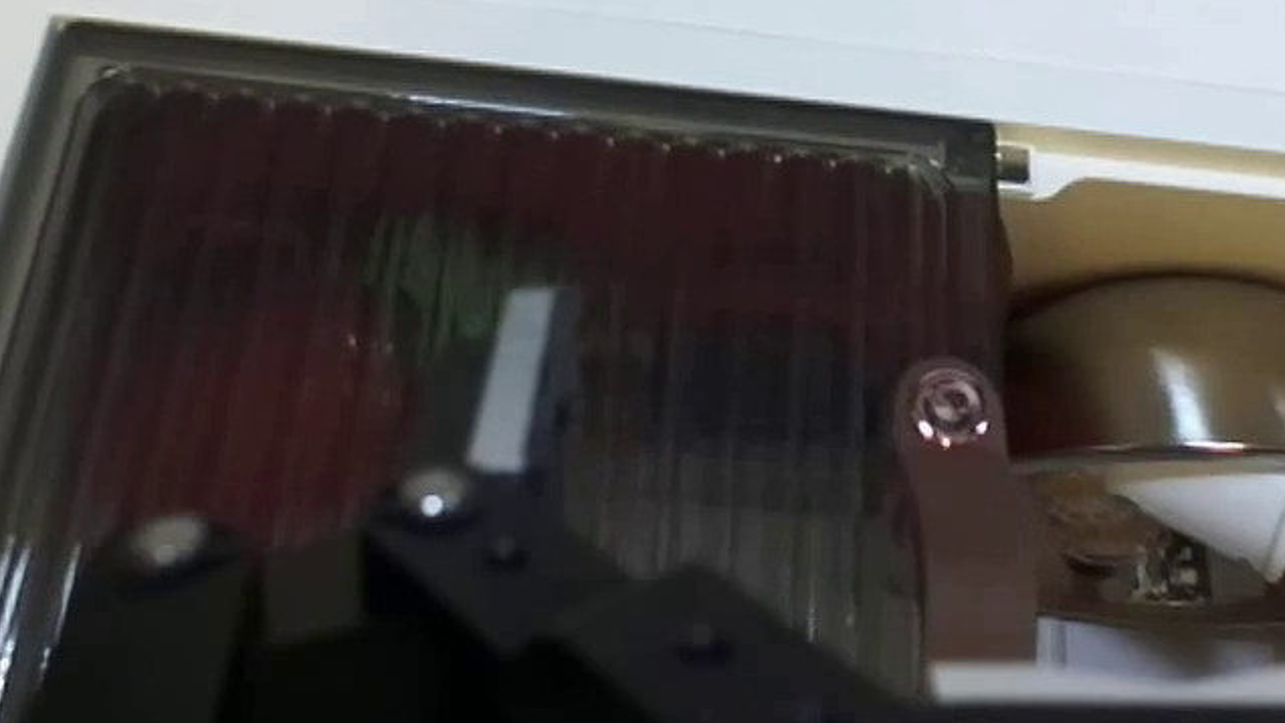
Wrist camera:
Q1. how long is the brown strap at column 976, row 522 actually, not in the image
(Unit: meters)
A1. Tip to tip, the brown strap at column 976, row 522 measures about 0.055 m.

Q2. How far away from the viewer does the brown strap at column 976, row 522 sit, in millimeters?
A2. In camera coordinates, the brown strap at column 976, row 522 has a depth of 264 mm.

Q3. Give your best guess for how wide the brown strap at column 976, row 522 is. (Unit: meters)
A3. In reality, the brown strap at column 976, row 522 is 0.022 m wide.

